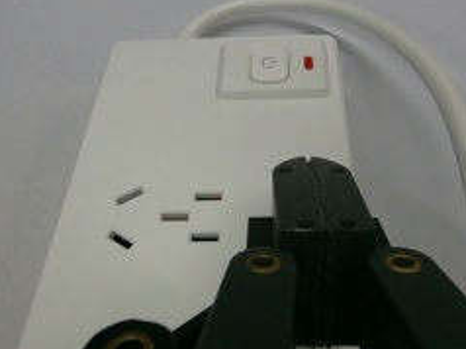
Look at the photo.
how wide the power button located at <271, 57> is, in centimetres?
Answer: 1.3 cm
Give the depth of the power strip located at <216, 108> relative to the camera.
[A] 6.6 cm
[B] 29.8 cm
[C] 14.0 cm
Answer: [C] 14.0 cm
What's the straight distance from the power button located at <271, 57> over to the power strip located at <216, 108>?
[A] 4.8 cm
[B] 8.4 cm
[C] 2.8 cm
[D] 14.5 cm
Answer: [C] 2.8 cm
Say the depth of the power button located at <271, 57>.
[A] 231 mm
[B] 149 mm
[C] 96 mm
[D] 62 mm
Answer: [B] 149 mm
